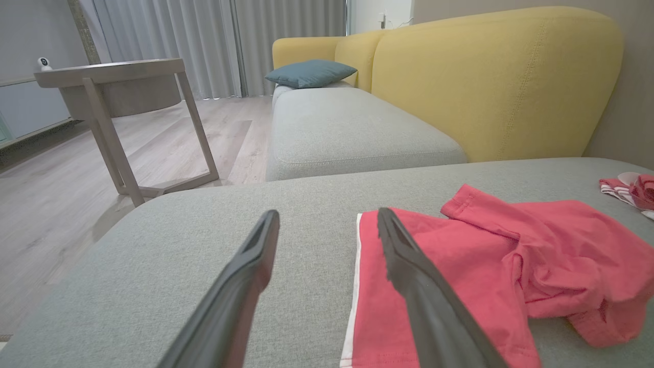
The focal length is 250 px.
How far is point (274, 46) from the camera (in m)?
2.606
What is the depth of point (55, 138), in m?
2.047
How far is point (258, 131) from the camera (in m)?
2.052
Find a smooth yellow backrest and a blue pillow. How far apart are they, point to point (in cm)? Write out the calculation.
Smooth yellow backrest: pixel (503, 75), depth ≈ 60.9 cm
Blue pillow: pixel (312, 73), depth ≈ 162.1 cm
Gap across the image ≈ 73.1 cm
Depth gap = 162.1 - 60.9 = 101.2 cm
Distance = sqrt(gap across the image^2 + depth gap^2) = sqrt(73.1^2 + 101.2^2) = 124.8 cm
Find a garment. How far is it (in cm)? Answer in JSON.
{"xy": [534, 259], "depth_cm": 20.9}
